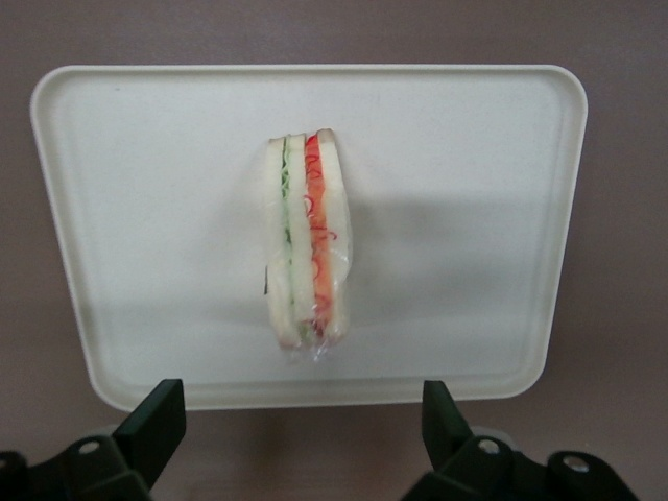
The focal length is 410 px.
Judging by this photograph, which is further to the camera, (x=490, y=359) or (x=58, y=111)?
(x=490, y=359)

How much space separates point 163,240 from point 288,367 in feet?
0.47

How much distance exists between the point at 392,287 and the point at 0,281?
305 mm

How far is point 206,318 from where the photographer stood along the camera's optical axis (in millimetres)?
326

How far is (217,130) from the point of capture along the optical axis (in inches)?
11.13

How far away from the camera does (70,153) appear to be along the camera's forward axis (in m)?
0.28

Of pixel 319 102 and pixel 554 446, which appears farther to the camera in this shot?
pixel 554 446

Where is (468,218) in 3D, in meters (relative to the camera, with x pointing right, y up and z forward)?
(0.101, 0.029, 0.310)

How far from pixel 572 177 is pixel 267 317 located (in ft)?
0.84

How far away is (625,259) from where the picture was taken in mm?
326

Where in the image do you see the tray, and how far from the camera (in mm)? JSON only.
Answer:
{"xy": [136, 209], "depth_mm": 297}

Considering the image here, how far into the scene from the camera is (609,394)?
14.43 inches

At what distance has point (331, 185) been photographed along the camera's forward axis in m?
0.25

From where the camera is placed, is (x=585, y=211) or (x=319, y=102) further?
(x=585, y=211)

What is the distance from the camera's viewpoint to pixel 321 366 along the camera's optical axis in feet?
1.13

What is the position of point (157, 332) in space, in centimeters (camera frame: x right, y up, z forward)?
(-14.6, -6.2, 32.8)

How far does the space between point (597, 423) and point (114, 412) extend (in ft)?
1.44

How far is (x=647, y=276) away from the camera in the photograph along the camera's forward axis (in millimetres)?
331
